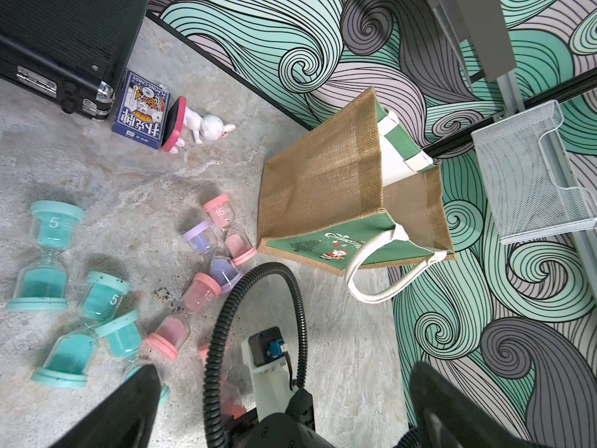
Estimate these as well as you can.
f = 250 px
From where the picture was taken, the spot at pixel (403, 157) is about 46.8 cm away.
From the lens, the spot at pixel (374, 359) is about 62.6 cm away.
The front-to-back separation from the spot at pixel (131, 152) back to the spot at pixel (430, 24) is 18.0 cm.
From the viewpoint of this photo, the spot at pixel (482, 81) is 64.0 cm away.
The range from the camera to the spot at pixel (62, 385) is 21.1 cm.
